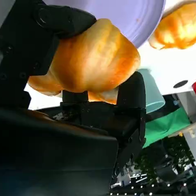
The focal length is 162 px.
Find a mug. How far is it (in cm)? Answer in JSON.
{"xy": [151, 94], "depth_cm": 36.3}
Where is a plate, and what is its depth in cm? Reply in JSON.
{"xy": [125, 14], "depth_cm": 22.7}
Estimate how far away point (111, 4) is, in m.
0.207
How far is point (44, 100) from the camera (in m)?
0.379
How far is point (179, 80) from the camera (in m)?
0.543
